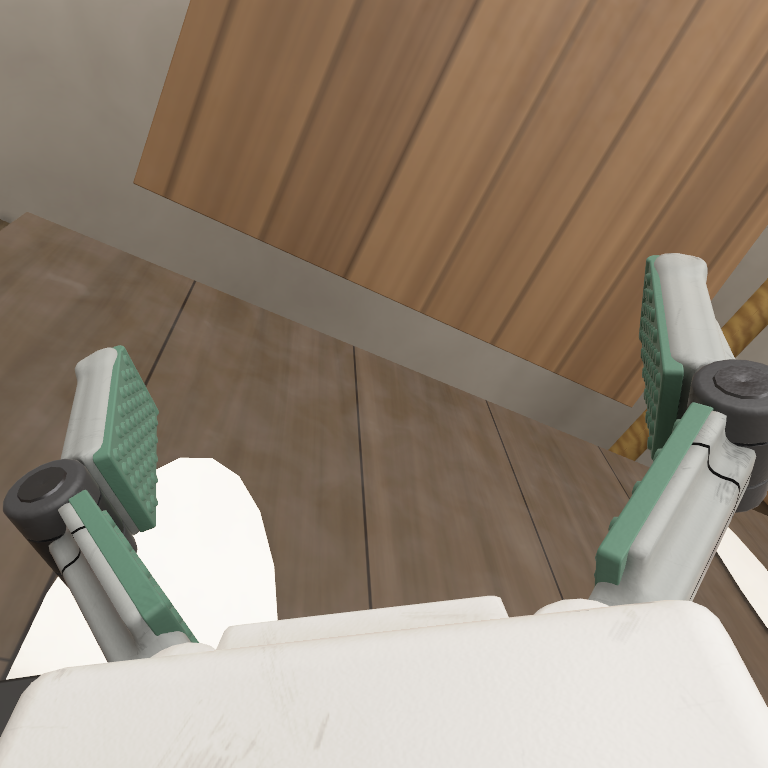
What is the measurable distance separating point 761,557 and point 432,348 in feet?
5.168

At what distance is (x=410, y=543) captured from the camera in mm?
430

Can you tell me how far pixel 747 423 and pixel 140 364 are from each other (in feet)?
1.398

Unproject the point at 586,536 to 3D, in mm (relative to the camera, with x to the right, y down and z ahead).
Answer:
(199, 150, 560)

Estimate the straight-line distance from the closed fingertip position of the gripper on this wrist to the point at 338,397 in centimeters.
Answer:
38.5

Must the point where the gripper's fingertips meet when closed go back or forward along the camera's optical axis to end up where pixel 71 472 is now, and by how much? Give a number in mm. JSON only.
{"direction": "back", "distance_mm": 44}

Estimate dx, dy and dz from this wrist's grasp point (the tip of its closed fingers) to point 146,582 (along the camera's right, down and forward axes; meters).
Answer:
(-0.037, 0.044, -0.069)

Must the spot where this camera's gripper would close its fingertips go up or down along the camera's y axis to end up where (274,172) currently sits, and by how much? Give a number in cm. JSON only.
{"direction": "up", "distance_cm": 24.6}

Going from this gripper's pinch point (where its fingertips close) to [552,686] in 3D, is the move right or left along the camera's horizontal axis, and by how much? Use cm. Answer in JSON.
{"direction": "right", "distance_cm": 1.6}

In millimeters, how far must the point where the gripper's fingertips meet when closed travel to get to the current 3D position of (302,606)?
238

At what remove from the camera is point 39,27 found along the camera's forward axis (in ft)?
5.116

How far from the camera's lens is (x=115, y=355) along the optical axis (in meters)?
0.152

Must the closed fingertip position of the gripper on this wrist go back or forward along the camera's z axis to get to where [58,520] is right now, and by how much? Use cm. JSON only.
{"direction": "back", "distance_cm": 4.9}

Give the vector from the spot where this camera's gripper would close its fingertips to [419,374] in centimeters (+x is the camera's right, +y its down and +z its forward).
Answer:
(4.2, 0.1, 50.5)

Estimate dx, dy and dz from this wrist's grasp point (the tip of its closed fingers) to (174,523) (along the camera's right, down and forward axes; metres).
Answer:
(-0.124, 0.095, 0.180)

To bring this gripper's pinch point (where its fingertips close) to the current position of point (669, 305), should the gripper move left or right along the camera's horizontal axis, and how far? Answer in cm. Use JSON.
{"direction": "right", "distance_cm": 6.2}

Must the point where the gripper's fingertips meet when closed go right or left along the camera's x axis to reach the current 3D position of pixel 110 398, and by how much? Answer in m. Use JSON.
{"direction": "left", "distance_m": 0.064}

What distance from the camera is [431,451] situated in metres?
0.545

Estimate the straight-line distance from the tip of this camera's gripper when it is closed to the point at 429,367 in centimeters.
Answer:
213.2

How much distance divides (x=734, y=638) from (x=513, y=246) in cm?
51.6
